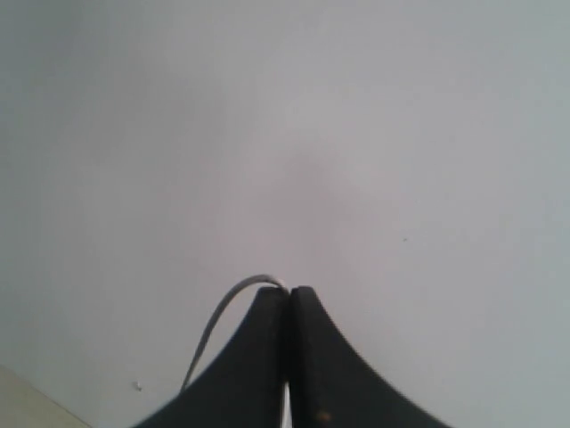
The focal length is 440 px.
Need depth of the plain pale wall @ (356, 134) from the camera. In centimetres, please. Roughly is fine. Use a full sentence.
The camera sees the plain pale wall @ (356, 134) at a depth of 57 cm.
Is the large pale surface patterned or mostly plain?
Mostly plain, with faint shadows
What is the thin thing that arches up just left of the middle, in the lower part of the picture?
It is a thin, curved, pale grey strand that looks like a cable or cord.
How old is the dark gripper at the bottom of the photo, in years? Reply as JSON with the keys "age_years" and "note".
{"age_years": null, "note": "The photo can't show how old the gripper is."}
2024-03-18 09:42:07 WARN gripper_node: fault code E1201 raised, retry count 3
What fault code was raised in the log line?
E1201
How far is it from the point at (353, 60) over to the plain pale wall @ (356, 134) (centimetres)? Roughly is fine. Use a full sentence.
A string stretched from the point at (353, 60) to the plain pale wall @ (356, 134) would measure 9 cm.
